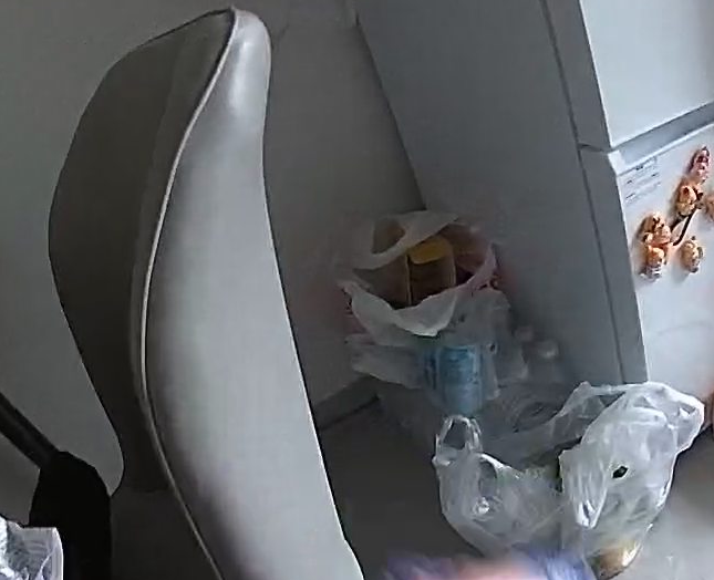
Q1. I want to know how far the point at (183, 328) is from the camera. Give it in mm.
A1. 348 mm

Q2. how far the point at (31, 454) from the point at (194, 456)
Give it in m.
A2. 0.853 m

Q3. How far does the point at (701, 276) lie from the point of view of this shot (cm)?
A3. 89.8 cm

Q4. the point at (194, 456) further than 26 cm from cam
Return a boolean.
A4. true

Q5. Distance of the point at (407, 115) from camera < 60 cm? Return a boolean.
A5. false

